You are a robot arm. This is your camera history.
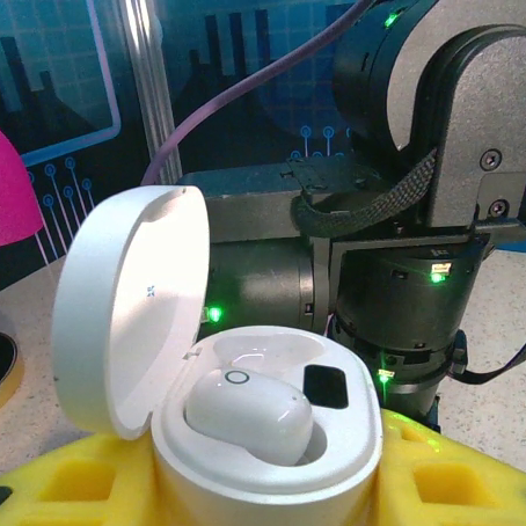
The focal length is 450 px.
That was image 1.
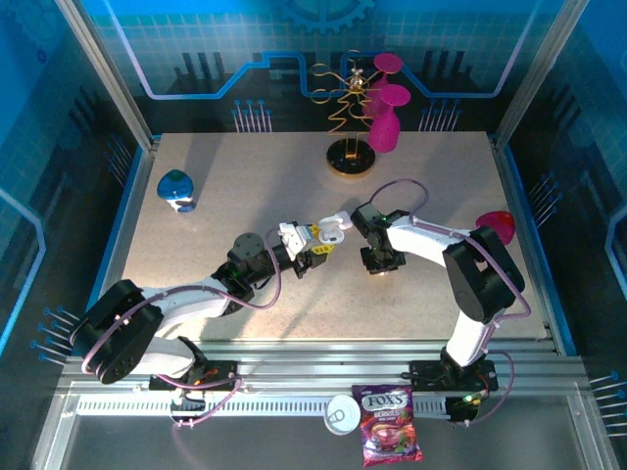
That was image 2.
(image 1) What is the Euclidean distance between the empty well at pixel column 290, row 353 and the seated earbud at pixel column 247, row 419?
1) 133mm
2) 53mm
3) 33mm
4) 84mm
3)
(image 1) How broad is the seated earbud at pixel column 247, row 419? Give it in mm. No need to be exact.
12mm
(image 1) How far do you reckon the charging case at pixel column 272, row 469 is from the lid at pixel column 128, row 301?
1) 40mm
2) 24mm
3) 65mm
1)
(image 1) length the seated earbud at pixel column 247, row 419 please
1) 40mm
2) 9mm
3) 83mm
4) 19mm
4)
